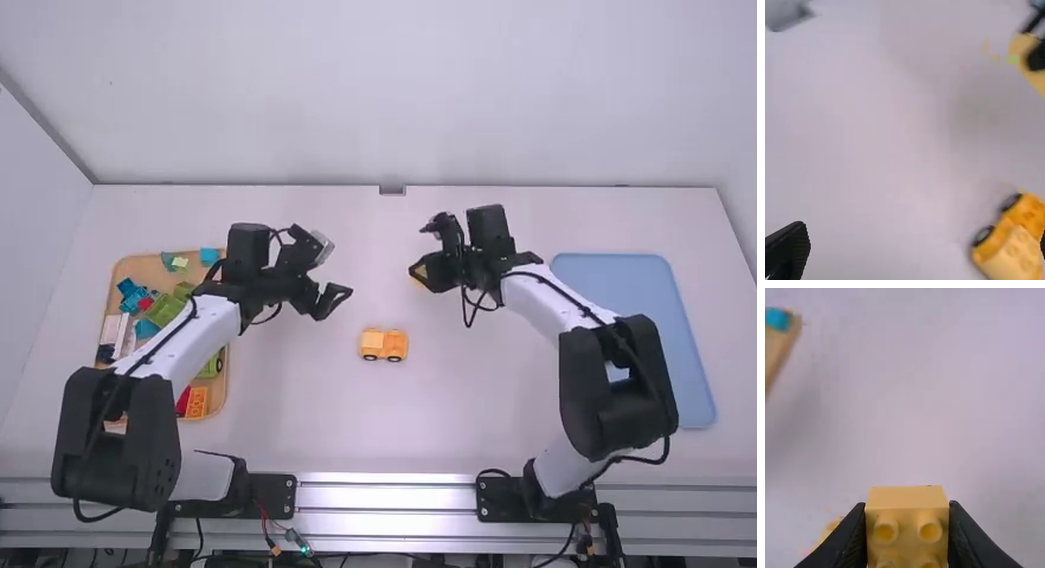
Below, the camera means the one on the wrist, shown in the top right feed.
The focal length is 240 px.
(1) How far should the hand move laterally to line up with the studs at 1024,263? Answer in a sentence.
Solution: Measured sideways from the fingers, the position of the studs at 1024,263 is 3.3 inches to the right.
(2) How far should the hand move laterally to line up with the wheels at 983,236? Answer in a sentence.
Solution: Measured sideways from the fingers, the position of the wheels at 983,236 is 2.2 inches to the right.
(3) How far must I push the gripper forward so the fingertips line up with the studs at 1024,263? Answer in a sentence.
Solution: Moving straight along its axis, the tool tip reaches the level of the studs at 1024,263 after 2.7 inches.
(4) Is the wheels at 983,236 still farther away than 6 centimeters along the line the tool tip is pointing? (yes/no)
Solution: Yes
